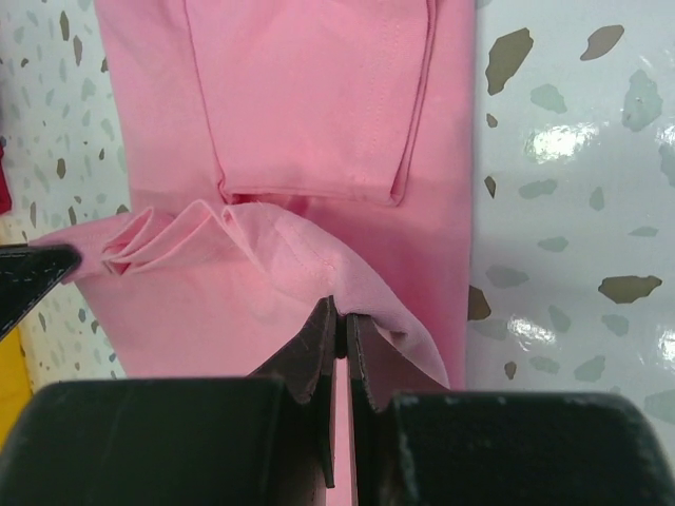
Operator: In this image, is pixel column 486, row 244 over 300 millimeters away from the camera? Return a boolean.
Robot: False
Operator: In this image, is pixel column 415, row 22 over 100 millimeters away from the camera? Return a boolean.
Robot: True
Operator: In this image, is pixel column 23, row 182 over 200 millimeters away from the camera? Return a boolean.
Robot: True
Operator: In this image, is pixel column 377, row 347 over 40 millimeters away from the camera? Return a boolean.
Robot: True
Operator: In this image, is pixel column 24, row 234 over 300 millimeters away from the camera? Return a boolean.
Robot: True
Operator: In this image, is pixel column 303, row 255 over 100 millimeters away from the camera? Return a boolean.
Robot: True
